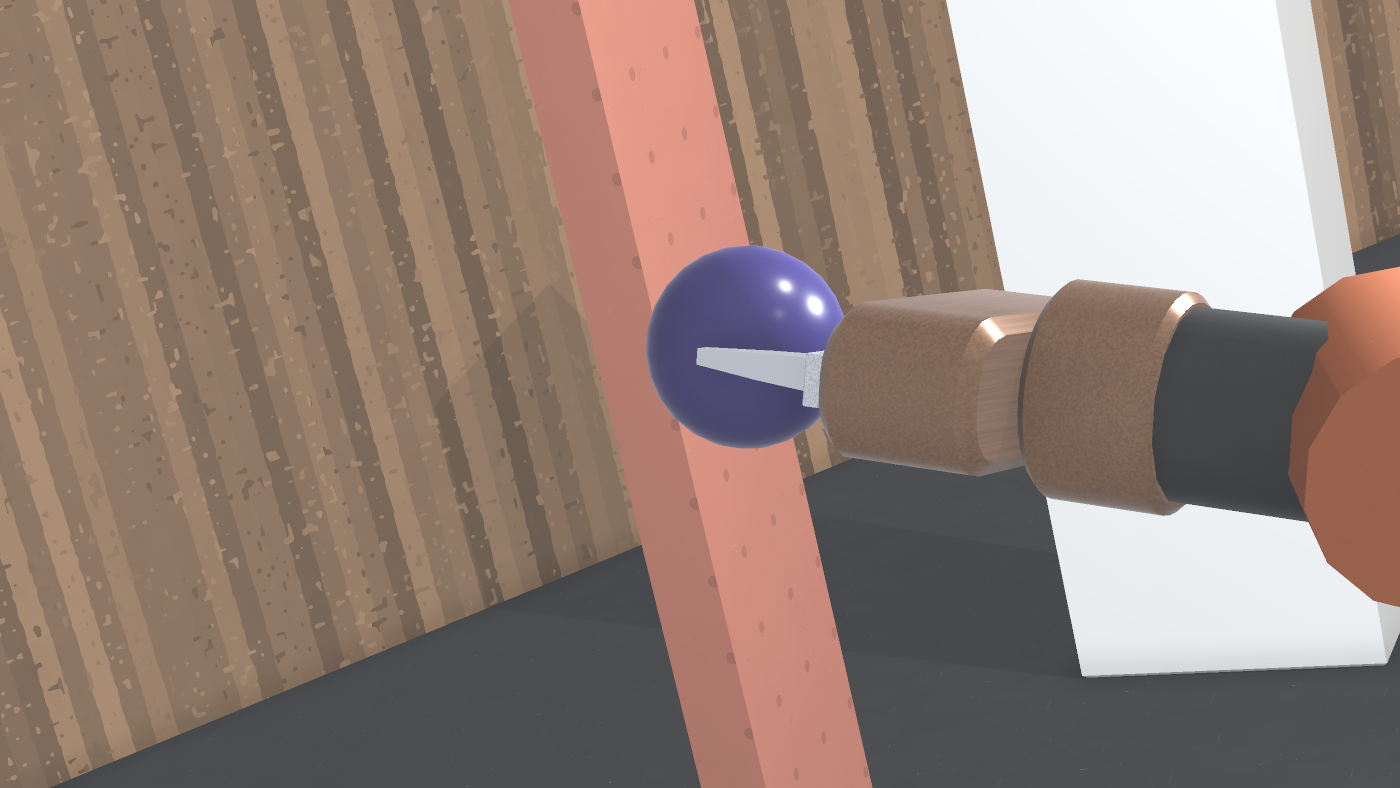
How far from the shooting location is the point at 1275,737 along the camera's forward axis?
2.725 meters

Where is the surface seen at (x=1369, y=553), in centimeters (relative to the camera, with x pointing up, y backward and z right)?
(-4.5, -82.0, 18.7)

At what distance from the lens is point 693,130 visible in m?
1.669

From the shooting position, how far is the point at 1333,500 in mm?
816

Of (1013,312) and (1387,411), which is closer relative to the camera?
(1387,411)

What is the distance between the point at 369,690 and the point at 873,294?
2.801 feet

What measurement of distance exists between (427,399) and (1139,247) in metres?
1.026

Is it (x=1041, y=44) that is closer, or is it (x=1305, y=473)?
(x=1305, y=473)

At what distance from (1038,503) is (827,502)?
0.296 m

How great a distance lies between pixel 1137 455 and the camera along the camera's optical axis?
0.863 meters

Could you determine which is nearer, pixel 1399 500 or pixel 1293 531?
pixel 1399 500

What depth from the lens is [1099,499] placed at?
34.91 inches

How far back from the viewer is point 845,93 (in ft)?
12.090

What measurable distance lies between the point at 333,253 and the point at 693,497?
180.4cm

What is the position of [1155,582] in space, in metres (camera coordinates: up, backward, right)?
(-0.185, -2.879, 0.448)

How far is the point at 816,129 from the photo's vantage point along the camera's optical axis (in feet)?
12.046

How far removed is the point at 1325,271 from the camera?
2.718 metres

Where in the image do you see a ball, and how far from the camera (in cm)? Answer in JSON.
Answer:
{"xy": [738, 317], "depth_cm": 93.1}
